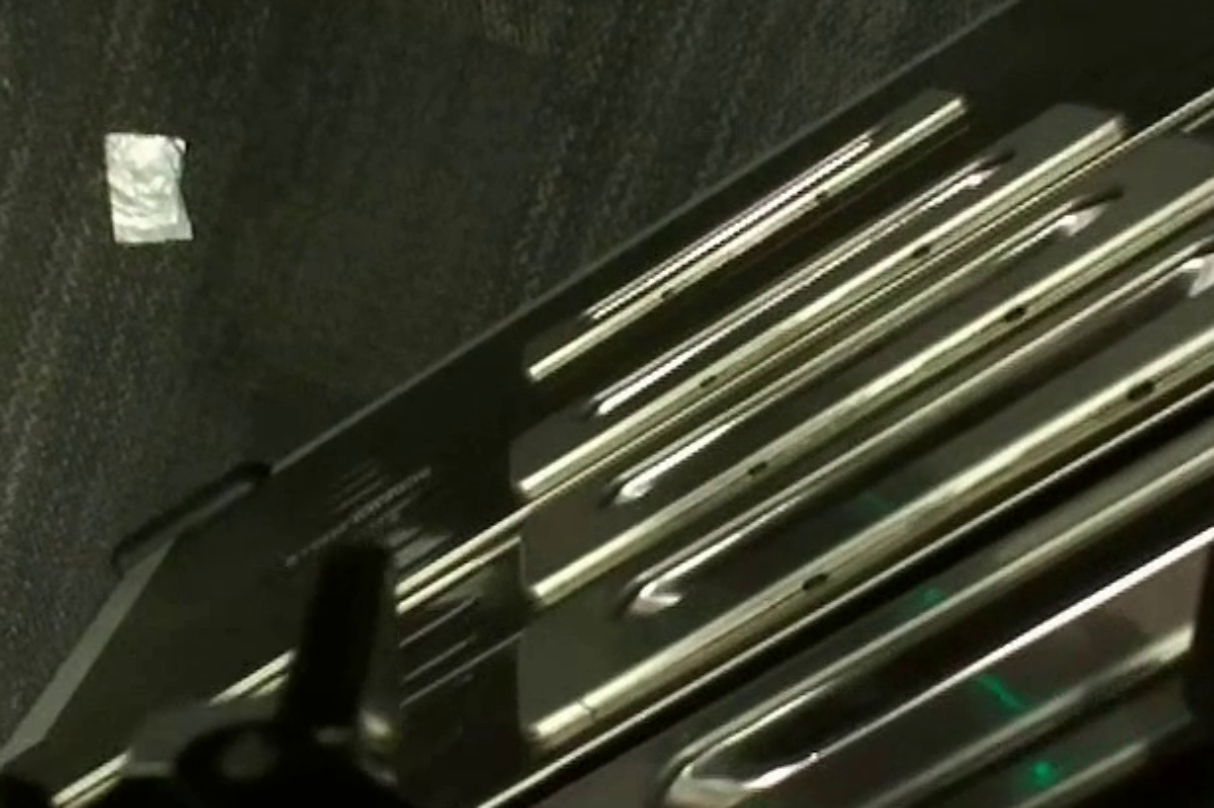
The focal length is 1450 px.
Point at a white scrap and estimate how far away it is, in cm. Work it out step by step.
Location: (149, 188)
Opposite edges: (143, 132), (151, 243)
Size in pixels = √((151 - 143)² + (243 - 132)²) = 111 px
Physical size ≈ 7.0 cm
Depth = focal length × physical size / size in pixels = 1450 × 7.0 / 111 = 91.4 cm
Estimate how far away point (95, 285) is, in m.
0.96
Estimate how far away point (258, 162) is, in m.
0.94
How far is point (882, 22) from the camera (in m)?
0.91
